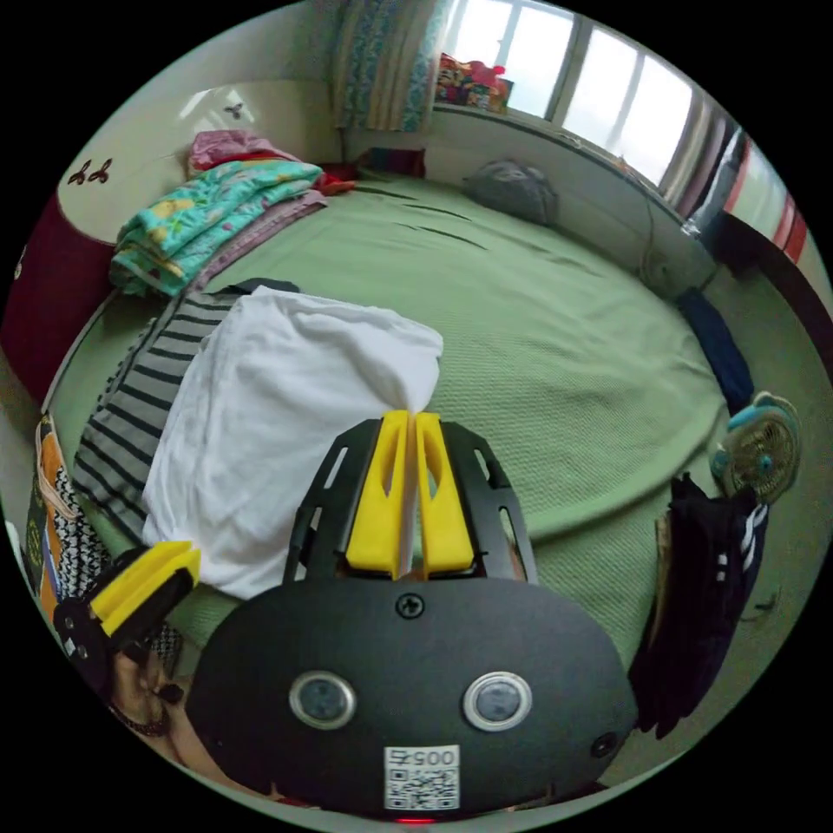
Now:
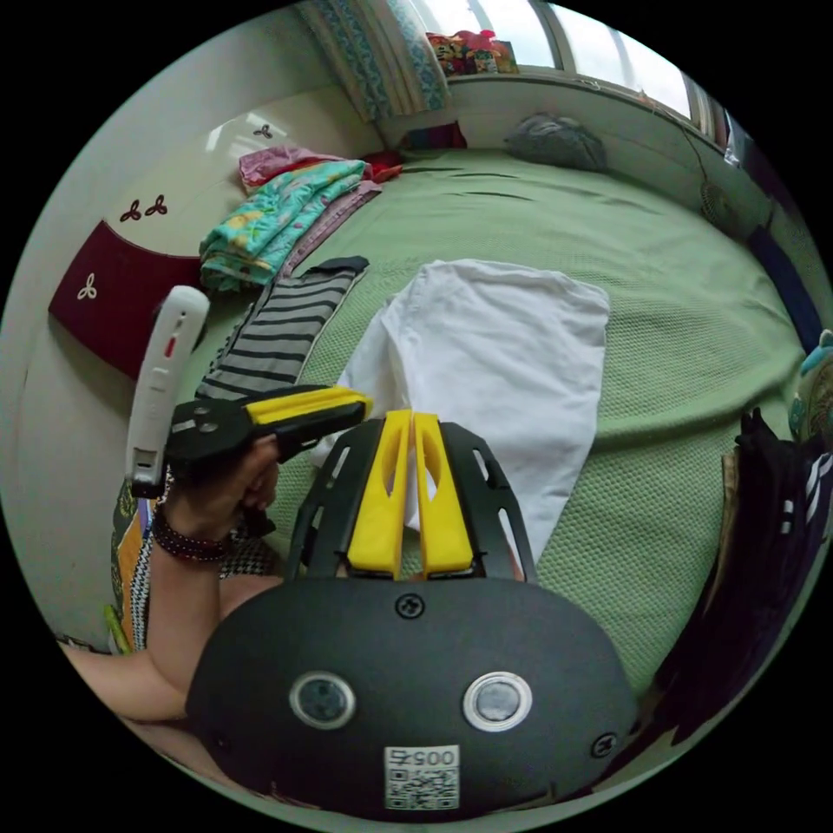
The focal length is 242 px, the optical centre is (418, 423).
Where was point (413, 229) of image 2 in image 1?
[355, 258]
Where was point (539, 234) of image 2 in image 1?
[492, 290]
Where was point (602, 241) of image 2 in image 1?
[551, 305]
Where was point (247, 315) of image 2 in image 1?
[145, 335]
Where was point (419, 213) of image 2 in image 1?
[364, 239]
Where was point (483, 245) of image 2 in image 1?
[434, 294]
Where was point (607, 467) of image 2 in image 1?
[559, 554]
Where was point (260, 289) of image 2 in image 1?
[166, 301]
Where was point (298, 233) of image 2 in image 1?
[225, 237]
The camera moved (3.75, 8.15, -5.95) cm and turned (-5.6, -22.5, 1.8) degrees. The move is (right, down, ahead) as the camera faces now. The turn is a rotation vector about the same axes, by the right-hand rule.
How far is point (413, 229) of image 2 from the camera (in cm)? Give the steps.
In image 1: (355, 258)
Lens distortion: too large to triangulate
Estimated depth ≈ 48.0 cm
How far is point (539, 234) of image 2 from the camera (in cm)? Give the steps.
In image 1: (492, 290)
Lens distortion: too large to triangulate
Estimated depth ≈ 38.0 cm
